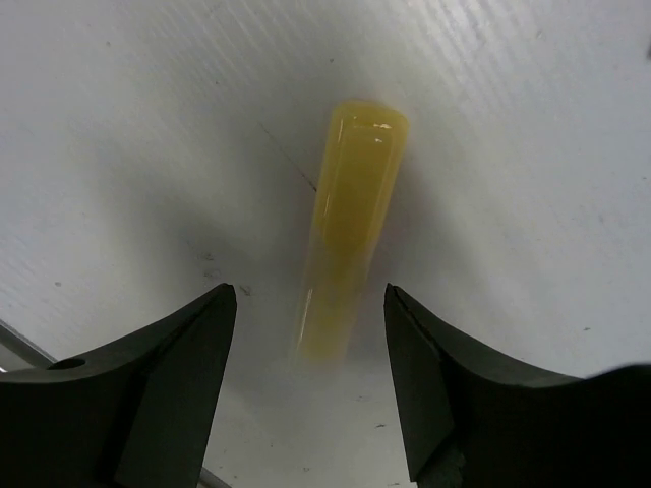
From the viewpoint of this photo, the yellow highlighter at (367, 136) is 11.7 cm away.
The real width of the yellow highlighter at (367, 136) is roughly 2.3 cm.
